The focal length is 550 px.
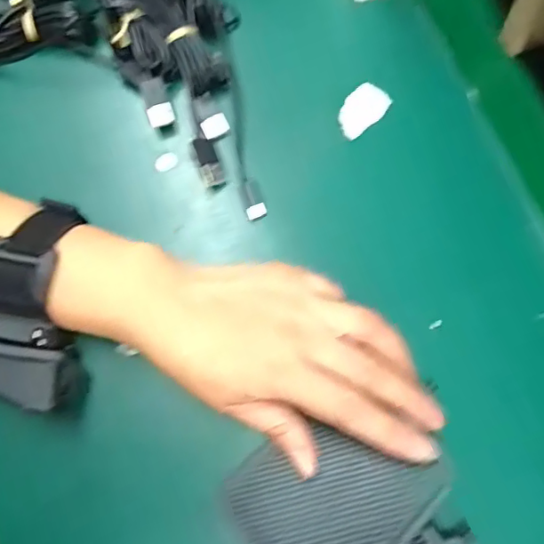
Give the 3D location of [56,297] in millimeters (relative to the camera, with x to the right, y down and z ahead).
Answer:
(-105, 11, 276)

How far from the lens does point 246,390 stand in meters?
0.278

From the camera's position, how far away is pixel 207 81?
348mm

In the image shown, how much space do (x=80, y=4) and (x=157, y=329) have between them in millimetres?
227

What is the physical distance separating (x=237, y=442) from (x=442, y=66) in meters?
0.282

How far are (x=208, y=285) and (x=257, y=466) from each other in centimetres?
10.1

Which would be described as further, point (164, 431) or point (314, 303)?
point (164, 431)

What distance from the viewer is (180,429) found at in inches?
12.64

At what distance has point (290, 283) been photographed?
0.962ft

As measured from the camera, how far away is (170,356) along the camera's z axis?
280 millimetres

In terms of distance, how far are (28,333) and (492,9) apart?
1.242 ft

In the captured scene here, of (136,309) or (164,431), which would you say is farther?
(164,431)

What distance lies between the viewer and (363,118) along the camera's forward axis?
35.0cm

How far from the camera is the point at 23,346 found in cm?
28.6

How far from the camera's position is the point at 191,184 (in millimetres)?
344

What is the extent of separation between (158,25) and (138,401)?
22.5 centimetres

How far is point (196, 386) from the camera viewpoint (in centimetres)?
28.2

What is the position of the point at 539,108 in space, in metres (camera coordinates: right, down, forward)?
(0.196, -0.120, 0.388)

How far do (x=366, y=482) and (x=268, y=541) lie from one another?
5.9cm

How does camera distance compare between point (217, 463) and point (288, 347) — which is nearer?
point (288, 347)

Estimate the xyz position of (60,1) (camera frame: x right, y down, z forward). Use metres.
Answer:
(-0.140, -0.178, 0.350)
